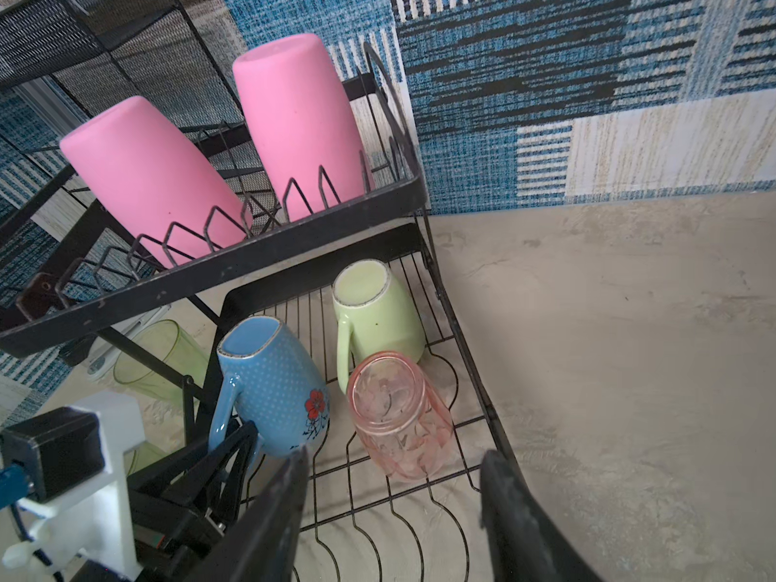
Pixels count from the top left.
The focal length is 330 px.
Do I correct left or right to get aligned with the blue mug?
Left.
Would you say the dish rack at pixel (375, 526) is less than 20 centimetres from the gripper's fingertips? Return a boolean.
False
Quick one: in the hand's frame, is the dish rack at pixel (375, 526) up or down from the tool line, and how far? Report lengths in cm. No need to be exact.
22 centimetres down.
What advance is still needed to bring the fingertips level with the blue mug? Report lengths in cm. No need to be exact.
About 15 centimetres.
